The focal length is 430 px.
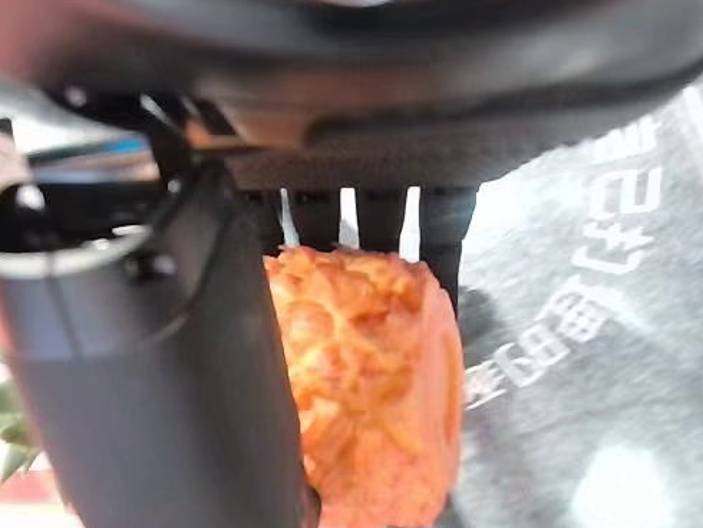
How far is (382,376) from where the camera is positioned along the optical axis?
0.10m

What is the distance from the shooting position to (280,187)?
0.09 m

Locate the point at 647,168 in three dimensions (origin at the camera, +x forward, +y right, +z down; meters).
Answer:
(0.178, 0.115, -0.036)

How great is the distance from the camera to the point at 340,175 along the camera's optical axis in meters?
0.08

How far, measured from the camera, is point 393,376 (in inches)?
3.94

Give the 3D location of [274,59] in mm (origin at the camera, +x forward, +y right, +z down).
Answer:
(44, -8, -20)

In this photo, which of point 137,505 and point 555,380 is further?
point 555,380

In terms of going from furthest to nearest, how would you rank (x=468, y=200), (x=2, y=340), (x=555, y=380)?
(x=555, y=380), (x=468, y=200), (x=2, y=340)

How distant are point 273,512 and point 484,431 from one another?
147 millimetres

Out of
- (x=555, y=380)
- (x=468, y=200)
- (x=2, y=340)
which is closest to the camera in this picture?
(x=2, y=340)

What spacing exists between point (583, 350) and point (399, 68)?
0.526 ft

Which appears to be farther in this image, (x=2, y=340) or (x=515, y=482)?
(x=515, y=482)

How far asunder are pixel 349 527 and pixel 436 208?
87 mm

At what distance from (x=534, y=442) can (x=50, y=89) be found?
185 millimetres

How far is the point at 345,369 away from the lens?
0.10m

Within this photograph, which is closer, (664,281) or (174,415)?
(174,415)

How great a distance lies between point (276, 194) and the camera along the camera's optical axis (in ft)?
0.40

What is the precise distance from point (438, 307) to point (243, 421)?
0.07 metres

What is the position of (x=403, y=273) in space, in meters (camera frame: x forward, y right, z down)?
(0.111, 0.013, 0.002)

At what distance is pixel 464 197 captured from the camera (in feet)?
0.40

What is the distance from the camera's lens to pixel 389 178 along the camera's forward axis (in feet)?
0.27

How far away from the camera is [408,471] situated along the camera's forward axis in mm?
100

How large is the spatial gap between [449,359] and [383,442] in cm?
3.3
